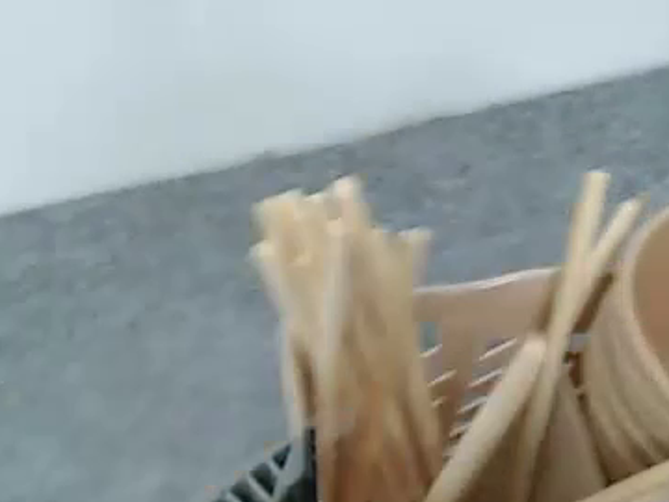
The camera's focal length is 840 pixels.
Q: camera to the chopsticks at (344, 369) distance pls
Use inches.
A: 7.3 inches
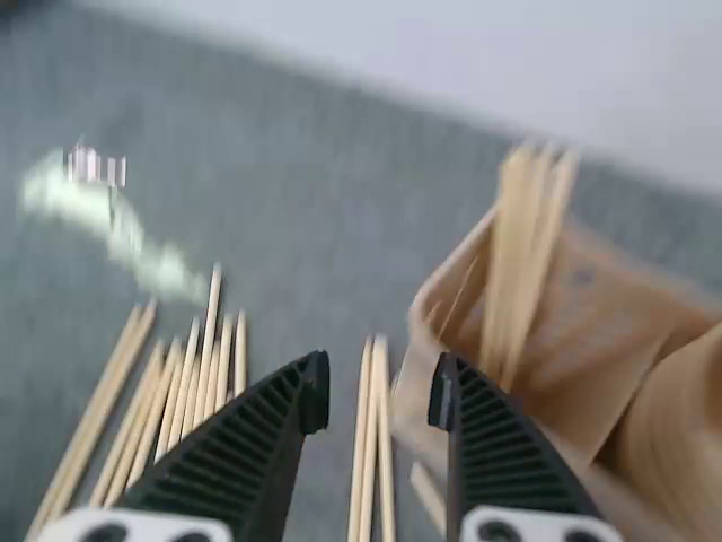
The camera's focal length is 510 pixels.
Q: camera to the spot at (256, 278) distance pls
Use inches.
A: 13.6 inches
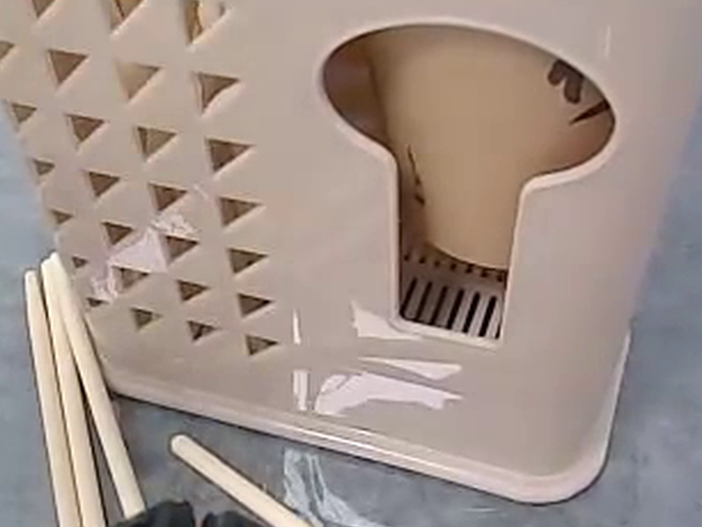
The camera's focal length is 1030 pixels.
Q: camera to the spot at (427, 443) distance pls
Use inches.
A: 10.0 inches
